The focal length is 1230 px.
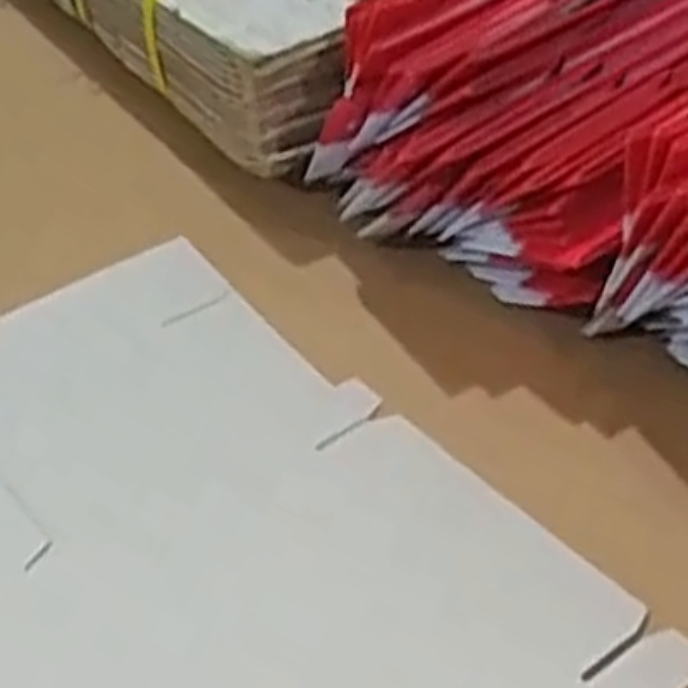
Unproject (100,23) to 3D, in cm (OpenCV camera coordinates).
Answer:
(-17.1, -22.5, 84.3)

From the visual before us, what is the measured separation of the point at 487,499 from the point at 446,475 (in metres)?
0.024

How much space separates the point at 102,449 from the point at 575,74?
317mm

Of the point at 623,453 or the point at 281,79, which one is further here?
the point at 281,79

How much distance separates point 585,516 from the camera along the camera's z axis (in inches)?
23.79

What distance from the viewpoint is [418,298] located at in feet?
2.357

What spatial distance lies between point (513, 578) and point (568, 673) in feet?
0.172

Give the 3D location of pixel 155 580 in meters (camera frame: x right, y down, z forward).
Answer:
(-0.088, 0.110, 0.571)

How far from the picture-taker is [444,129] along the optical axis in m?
0.634

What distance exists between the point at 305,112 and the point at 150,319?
0.156m

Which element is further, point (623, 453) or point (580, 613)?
point (623, 453)

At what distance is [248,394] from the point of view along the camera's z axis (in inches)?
25.82

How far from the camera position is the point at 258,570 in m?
0.576

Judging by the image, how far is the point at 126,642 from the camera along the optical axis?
1.803 feet

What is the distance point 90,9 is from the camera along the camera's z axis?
2.774 ft

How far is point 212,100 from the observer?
754mm

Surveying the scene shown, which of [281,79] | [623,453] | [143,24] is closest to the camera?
[623,453]

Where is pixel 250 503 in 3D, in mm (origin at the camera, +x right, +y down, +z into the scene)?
(-46, 78, 606)

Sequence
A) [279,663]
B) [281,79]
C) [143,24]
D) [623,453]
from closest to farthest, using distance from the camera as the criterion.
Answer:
1. [279,663]
2. [623,453]
3. [281,79]
4. [143,24]

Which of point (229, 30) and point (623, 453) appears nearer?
point (623, 453)

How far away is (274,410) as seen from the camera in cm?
64.8

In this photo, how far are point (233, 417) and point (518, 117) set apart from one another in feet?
0.706

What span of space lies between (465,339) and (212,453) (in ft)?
0.523
